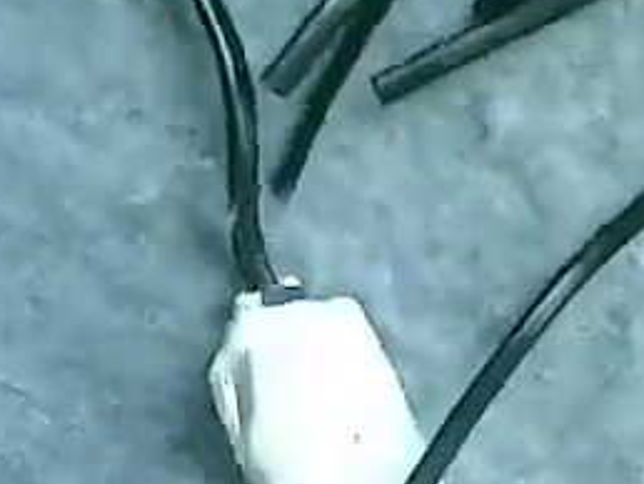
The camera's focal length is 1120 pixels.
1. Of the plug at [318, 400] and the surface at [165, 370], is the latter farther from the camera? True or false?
true
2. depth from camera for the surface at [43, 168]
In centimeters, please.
approximately 20.3 centimeters
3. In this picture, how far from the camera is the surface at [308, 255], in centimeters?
approximately 20.3 centimeters
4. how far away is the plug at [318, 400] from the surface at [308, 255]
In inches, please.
approximately 2.4 inches
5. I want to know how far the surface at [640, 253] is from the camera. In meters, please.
approximately 0.198 meters
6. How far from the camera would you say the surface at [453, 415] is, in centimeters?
approximately 20.3 centimeters
